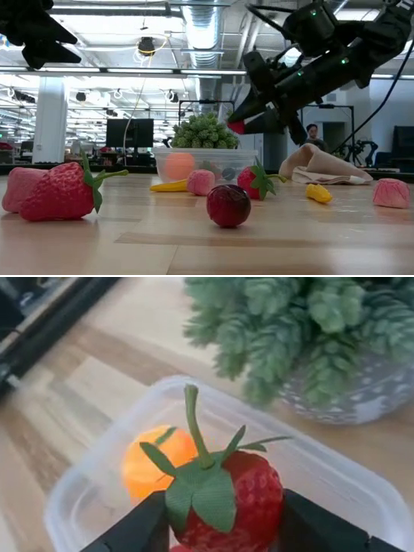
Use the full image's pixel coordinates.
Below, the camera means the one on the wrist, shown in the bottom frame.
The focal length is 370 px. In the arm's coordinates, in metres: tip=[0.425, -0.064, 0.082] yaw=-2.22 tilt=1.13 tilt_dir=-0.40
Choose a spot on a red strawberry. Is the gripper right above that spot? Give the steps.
Red strawberry: pixel (227, 506)
Where the gripper would land: (222, 503)
Gap right in the image: about 0.007 m
Gap up in the image: about -0.011 m
Image right, in the arm's axes = (cos(yaw), sin(yaw)) = (cos(-2.22), sin(-2.22)) = (-0.605, -0.797)
Image up, in the arm's axes = (-sin(yaw), cos(yaw)) = (0.797, -0.605)
Move = gap right * image right + gap up * image up = 0.007 * (-0.605, -0.797) + (-0.011) * (0.797, -0.605) = (-0.013, 0.001) m
New position = tip + move = (0.425, -0.064) + (-0.013, 0.001) = (0.412, -0.063) m
Length of the move = sqrt((-0.013)^2 + 0.001^2) = 0.013 m
Lined up (within 0.02 m)? 0.013 < 0.02, so yes
